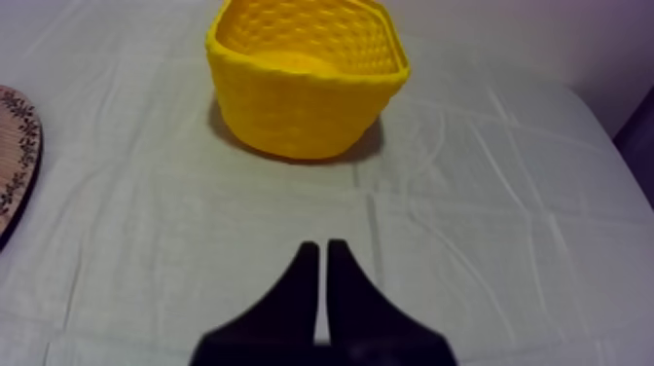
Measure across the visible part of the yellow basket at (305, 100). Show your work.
Physical size ≈ 15.9 cm
Edge pixels: (213, 79), (406, 79)
Size in the image = 406 - 213 = 193 px
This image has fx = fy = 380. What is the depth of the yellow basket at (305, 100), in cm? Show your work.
Distance = focal length * physical size / size in the image = 380 * 15.9 / 193 = 31.3 cm
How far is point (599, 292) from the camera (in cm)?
34.0
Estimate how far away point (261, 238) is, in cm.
29.2
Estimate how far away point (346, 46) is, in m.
0.455
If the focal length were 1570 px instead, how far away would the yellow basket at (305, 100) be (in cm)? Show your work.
Distance = focal length * physical size / size in the image = 1570 * 15.9 / 193 = 129.3 cm
